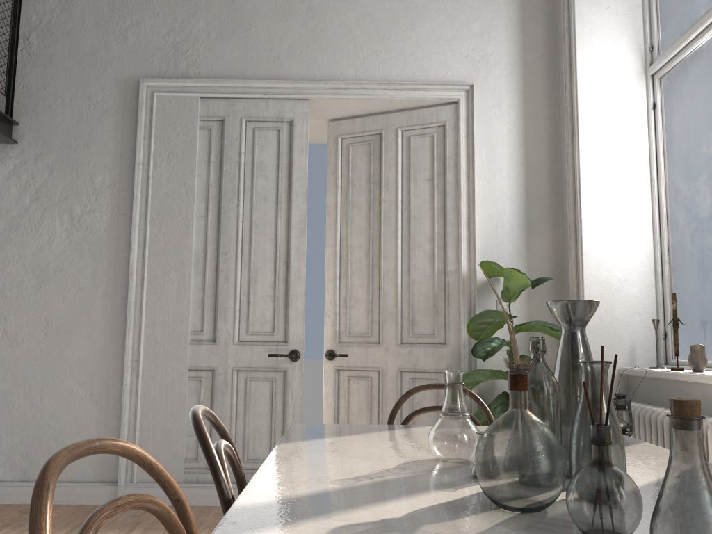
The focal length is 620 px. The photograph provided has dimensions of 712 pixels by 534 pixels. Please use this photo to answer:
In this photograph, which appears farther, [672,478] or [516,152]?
[516,152]

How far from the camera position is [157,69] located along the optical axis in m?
4.44

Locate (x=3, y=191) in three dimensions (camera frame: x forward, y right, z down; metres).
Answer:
(4.32, -2.47, -0.57)

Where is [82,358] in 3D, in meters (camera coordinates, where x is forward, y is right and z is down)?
(4.19, -1.86, 0.59)

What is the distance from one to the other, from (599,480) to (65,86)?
458 centimetres

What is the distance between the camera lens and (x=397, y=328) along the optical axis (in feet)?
14.5

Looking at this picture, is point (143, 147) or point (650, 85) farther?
point (143, 147)

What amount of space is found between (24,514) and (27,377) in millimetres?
877

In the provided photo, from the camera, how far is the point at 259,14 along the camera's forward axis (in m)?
4.50

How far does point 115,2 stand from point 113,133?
99 cm

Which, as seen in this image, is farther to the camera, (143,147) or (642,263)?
(143,147)

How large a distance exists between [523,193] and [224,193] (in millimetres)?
2113

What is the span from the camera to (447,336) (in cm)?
427

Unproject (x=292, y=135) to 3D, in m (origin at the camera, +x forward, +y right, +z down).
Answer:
(4.42, -0.46, -0.98)

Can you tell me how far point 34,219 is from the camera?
4299 millimetres

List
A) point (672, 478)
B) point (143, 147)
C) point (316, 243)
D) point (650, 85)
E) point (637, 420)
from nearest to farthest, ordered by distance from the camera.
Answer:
point (672, 478) < point (637, 420) < point (650, 85) < point (143, 147) < point (316, 243)

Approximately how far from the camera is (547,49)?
177 inches

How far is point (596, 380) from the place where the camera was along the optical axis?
1143 mm

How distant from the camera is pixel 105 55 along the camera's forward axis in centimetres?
445

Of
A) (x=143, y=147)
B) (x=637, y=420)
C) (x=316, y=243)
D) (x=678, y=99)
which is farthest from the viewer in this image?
(x=316, y=243)

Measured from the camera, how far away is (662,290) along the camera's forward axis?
3.88 meters

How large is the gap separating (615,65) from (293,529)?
405 cm

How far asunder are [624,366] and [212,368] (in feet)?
8.80
